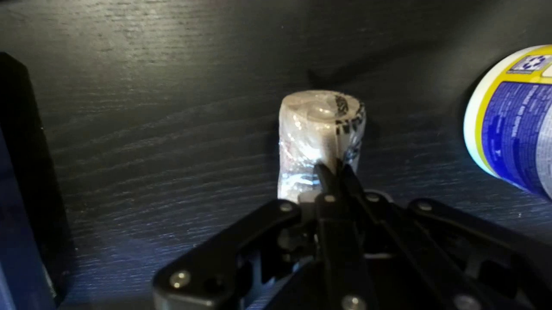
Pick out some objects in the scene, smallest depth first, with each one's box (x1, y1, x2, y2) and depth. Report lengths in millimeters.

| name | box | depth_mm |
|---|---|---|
| blue and yellow container | [464, 45, 552, 198] | 204 |
| dark blue box | [0, 53, 74, 310] | 250 |

